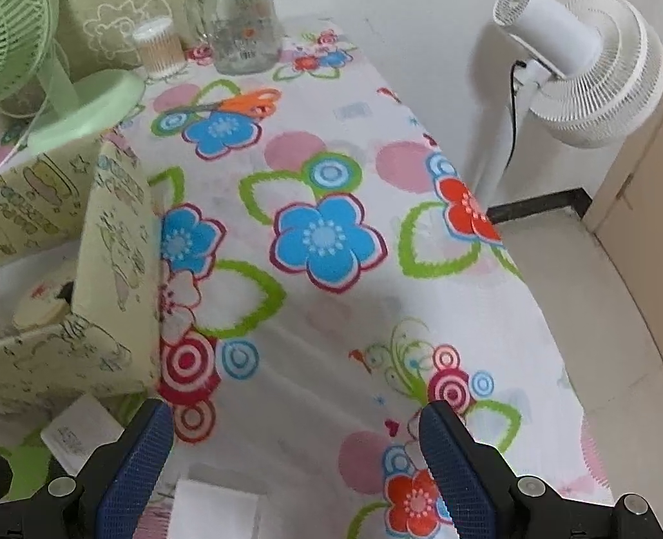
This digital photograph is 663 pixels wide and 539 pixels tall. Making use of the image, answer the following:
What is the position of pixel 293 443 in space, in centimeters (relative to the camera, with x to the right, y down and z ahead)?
(-2.0, 9.8, 20.8)

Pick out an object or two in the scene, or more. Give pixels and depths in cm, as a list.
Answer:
- white floor fan (582, 67): 45.1 cm
- white square block (218, 518): 16.4 cm
- charger (80, 434): 18.2 cm

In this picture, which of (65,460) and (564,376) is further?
(564,376)

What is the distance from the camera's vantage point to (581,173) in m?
1.093

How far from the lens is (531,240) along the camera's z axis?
1.170 m

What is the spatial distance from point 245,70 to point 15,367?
38.8 cm

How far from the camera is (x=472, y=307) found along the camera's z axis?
0.249 m

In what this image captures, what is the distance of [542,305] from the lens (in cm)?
105.1

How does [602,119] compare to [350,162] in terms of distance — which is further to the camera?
[602,119]

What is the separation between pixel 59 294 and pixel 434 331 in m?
0.252

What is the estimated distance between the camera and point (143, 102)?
41.0 centimetres

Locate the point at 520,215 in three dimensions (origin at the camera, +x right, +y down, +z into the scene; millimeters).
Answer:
(628, -186, 1202)

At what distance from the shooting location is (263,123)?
361 millimetres

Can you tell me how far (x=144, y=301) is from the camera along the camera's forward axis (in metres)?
0.224

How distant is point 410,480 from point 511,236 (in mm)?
1144

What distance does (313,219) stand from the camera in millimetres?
293

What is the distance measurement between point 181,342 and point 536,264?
1151mm

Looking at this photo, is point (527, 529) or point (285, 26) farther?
point (285, 26)
